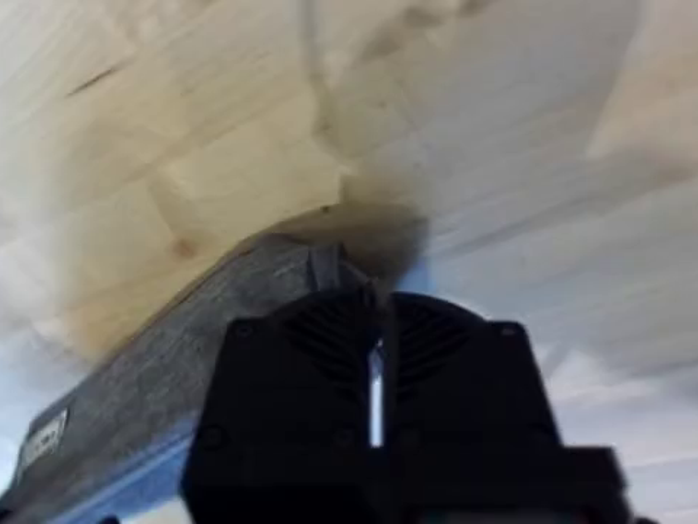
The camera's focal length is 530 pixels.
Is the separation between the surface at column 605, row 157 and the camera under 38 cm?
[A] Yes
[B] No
[A] Yes
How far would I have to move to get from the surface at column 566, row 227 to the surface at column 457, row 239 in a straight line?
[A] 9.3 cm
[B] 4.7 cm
[B] 4.7 cm
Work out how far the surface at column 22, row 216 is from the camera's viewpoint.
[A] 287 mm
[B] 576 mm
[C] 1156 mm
[A] 287 mm
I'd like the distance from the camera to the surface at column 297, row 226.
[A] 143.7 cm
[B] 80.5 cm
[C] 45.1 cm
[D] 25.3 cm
[D] 25.3 cm
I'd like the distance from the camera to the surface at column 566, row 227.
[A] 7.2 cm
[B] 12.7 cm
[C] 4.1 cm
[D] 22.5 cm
[D] 22.5 cm
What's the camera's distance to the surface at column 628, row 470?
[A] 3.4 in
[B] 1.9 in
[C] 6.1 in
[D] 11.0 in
[D] 11.0 in
